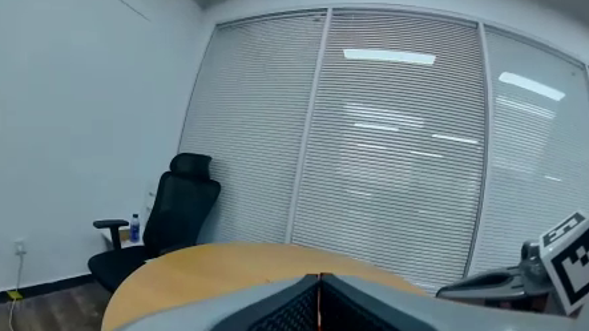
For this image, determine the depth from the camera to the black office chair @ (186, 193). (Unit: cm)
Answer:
125.6 centimetres.
